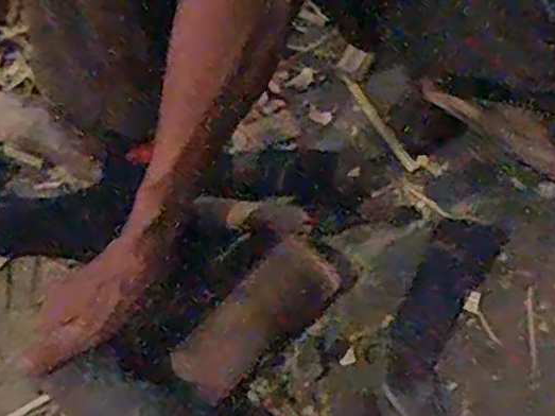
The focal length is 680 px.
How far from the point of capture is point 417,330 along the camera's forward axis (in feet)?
1.93

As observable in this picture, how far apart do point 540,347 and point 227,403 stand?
0.27 metres

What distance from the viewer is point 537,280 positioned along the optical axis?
595mm

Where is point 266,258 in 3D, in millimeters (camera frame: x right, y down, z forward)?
(-10, 47, 627)

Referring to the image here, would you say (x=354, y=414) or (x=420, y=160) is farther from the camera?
(x=420, y=160)

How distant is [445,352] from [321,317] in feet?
0.36

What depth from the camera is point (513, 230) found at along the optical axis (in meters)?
0.61

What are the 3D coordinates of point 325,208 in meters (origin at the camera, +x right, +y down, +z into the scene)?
(0.046, 0.001, 0.654)

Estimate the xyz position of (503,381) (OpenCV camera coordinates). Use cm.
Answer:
(19.0, 14.6, 56.6)

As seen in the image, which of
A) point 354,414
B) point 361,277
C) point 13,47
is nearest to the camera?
point 354,414

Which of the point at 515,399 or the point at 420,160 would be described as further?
the point at 420,160

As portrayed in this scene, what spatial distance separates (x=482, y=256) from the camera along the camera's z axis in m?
0.61

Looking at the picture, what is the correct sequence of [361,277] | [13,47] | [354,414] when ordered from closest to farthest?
1. [354,414]
2. [361,277]
3. [13,47]

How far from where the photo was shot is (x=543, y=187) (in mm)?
616

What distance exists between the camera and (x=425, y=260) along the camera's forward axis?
24.19 inches

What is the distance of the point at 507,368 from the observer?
22.44 inches

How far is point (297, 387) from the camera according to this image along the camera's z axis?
0.57 m

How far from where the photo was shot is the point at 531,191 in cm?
61.9

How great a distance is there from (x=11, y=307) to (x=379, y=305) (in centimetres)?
33.9

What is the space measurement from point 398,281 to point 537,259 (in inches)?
4.91

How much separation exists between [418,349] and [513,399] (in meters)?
0.09

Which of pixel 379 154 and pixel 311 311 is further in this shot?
pixel 379 154

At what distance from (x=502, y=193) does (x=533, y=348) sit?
143 mm
